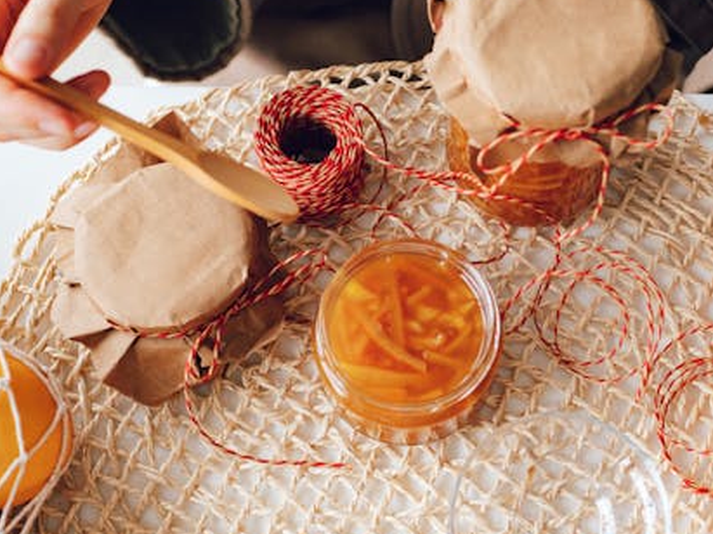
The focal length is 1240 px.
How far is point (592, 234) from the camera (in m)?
0.609
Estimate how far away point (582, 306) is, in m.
0.597
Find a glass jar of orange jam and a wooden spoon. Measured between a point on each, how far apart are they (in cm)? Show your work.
Glass jar of orange jam: pixel (408, 340), depth: about 55.5 cm
Wooden spoon: pixel (179, 155), depth: about 51.4 cm
Gap in the image plane: about 12.4 cm
Depth gap = 55.5 - 51.4 = 4.1 cm
Total distance = sqrt(gap in the image plane^2 + depth gap^2) = sqrt(12.4^2 + 4.1^2) = 13.1 cm
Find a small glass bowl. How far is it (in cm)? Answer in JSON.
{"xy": [561, 524], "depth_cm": 56.4}
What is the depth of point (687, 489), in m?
0.568
